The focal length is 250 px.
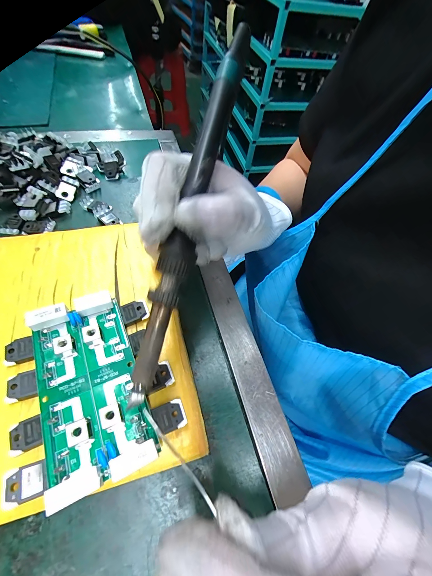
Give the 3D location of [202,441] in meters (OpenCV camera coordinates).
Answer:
(-0.008, 0.091, 0.146)

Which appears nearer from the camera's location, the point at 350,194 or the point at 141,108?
the point at 350,194

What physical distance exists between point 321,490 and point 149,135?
1.285 feet

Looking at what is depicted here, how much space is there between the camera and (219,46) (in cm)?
106.9

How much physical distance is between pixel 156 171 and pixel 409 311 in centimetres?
17.2

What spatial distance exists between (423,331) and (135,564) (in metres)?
0.196

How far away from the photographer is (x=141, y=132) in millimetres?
330

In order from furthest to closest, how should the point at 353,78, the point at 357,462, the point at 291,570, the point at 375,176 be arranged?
the point at 357,462
the point at 353,78
the point at 375,176
the point at 291,570

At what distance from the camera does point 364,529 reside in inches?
3.36

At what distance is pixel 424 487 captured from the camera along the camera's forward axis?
0.119m

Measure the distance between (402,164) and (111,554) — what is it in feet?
0.878

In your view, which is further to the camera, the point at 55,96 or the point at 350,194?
the point at 55,96

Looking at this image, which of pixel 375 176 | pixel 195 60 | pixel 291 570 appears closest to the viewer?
pixel 291 570

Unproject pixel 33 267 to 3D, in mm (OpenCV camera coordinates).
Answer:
(-144, -16, 194)

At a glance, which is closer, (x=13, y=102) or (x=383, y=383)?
(x=383, y=383)

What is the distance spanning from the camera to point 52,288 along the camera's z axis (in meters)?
0.185

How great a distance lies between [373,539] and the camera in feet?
0.274

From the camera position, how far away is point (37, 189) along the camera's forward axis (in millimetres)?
234

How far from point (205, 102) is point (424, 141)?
4.622 feet

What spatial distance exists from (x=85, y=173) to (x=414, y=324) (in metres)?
0.326

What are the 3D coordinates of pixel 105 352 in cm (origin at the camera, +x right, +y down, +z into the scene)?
(-7.0, 4.1, 15.7)

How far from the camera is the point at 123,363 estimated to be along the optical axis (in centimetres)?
15.5

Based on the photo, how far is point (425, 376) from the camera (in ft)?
0.427
